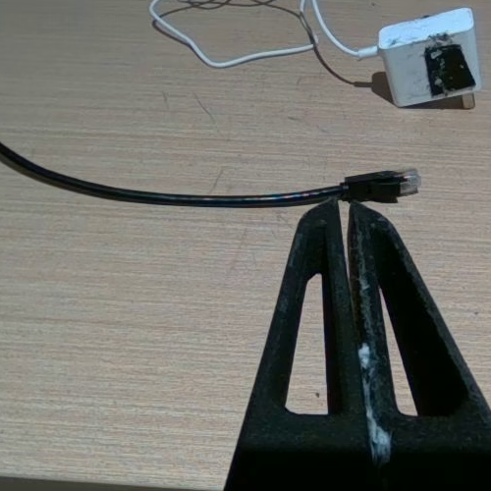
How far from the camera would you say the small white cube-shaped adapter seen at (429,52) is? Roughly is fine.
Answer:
17 in
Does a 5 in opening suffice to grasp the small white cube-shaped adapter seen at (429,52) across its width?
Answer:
yes
